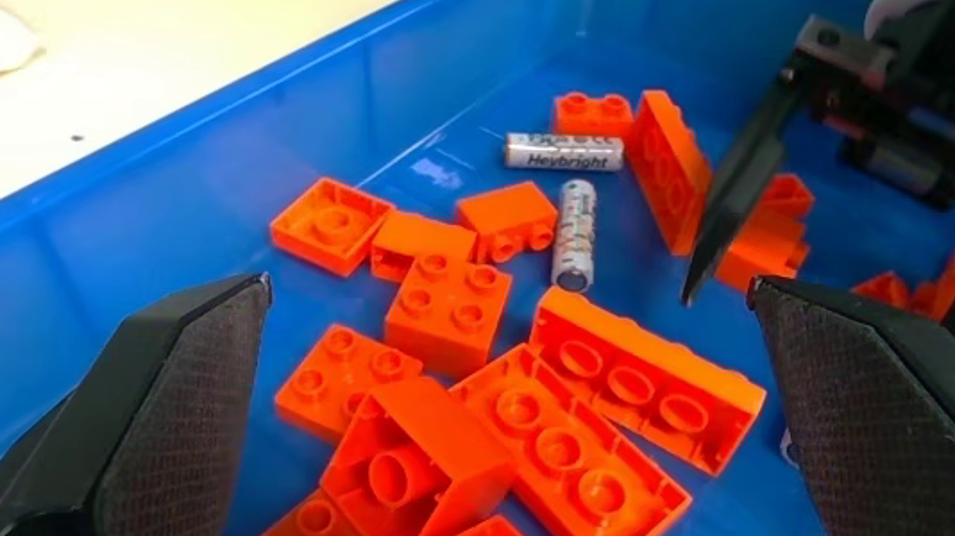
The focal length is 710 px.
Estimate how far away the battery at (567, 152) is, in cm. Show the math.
Real size ≈ 4.5 cm
Edge pixels: (505, 149), (622, 155)
Size in pixels = √((622 - 505)² + (155 - 149)²) = 117 px
Distance = focal length · real size / size in pixels = 710 · 4.5 / 117 = 27.3 cm
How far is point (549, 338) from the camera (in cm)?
19.6
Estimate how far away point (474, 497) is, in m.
0.16
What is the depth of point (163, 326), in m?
0.07
